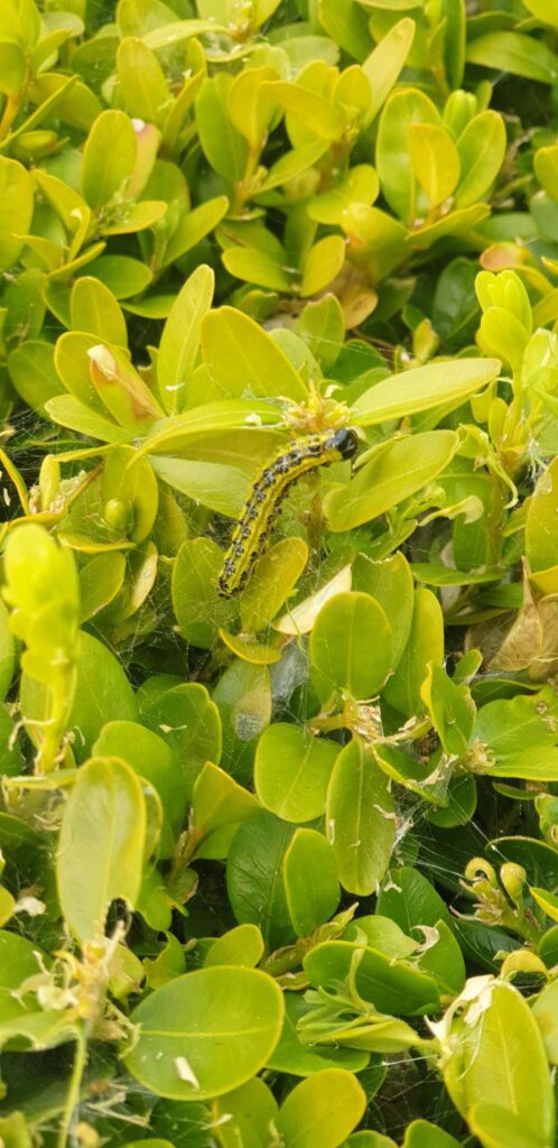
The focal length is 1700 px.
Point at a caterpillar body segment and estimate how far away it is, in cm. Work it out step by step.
Pixel: (273, 497)
Opposite edges: (217, 591), (341, 427)
Size in the image = √((341 − 217)² + (591 − 427)²) = 206 px
True size ≈ 2.8 cm
Depth = focal length × true size ÷ size in the image = 1700 × 2.8 ÷ 206 = 23.1 cm
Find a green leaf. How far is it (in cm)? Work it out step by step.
Pixel: (101, 845)
Opposite edges: (83, 942), (114, 758)
Size in the image = √((114 − 83)² + (942 − 758)²) = 187 px
True size ≈ 2.1 cm
Depth = focal length × true size ÷ size in the image = 1700 × 2.1 ÷ 187 = 19.1 cm
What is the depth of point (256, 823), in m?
0.225
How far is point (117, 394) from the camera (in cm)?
24.4
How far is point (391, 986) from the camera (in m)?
0.211
